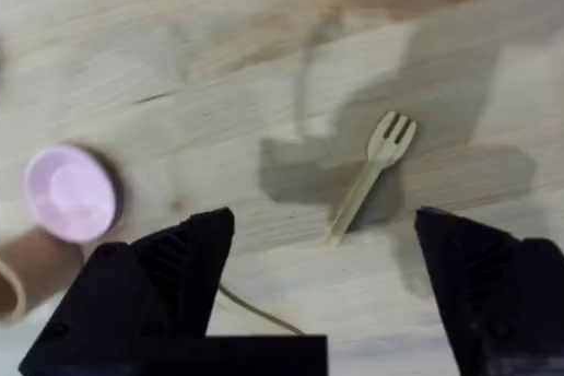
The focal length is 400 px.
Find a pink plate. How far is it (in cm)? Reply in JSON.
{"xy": [69, 188], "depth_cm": 32.7}
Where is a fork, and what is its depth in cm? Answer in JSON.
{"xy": [395, 132], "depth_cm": 27.9}
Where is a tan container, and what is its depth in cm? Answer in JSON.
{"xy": [21, 274], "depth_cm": 29.7}
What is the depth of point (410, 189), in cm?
29.0
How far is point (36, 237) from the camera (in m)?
0.33
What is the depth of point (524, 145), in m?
0.27
